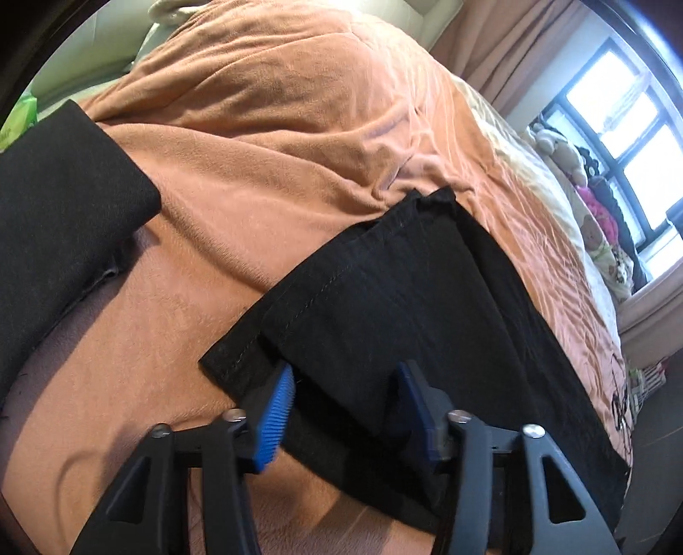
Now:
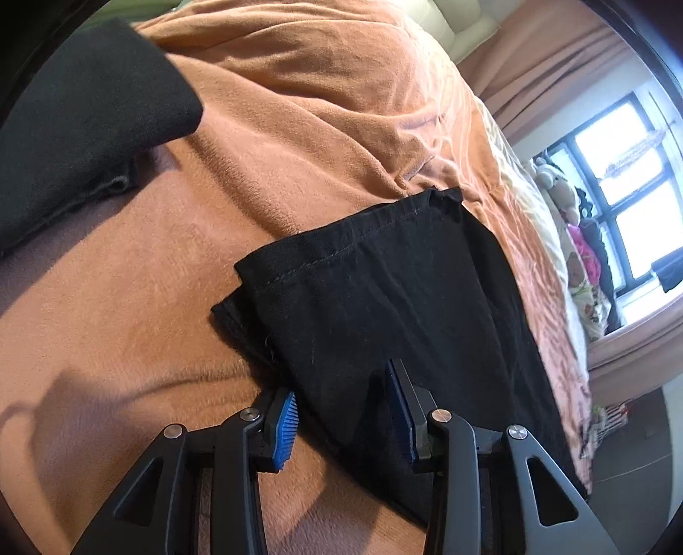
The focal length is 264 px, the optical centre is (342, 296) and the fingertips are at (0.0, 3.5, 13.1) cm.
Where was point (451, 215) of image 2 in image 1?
[446, 215]
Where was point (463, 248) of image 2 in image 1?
[461, 245]
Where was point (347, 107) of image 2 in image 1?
[310, 131]
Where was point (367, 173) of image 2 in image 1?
[339, 196]
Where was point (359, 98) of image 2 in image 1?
[319, 119]
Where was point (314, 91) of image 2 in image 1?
[275, 124]
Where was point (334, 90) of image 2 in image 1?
[292, 119]
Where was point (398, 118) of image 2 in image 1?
[362, 129]
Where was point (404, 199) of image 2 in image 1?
[386, 214]
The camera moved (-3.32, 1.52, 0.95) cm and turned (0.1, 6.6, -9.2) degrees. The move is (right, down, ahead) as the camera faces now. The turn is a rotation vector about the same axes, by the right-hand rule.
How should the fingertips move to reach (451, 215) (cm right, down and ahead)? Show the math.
Same point in image 1: (446, 215)
Lens distortion: too large to triangulate
Estimated depth ≈ 21.7 cm
Right of the camera ≈ 9.9 cm
Down from the camera ≈ -7.3 cm
Offset = (right, down, depth) − fingertips = (9.9, -7.3, 21.7) − (0.0, 3.5, 13.1) = (9.9, -10.8, 8.6) cm
Between the fingers? no
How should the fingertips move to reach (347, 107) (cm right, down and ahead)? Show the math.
Same point in image 1: (310, 131)
Lens distortion: significant, but it mostly cancels in the depth
With the camera's turn undone = (310, 131) rotated by (-0.1, -6.6, 9.2) degrees = (306, 124)
Parallax in x = 306 − 347 = -41 px
Pixels from centre = 306 − 342 = -36 px
Depth = (focal length × move right − pixels from centre × move ahead) ÷ parallax = (264 × (-3.32) − (-36) × 0.95) ÷ (-41) = (-876.48 − (-34.2)) ÷ (-41) = -842.28 ÷ (-41) = 20.5 cm
Right of the camera ≈ 0.4 cm
Down from the camera ≈ -18.0 cm
Offset = (right, down, depth) − fingertips = (0.4, -18.0, 20.5) − (0.0, 3.5, 13.1) = (0.4, -21.5, 7.4) cm
Between the fingers? no
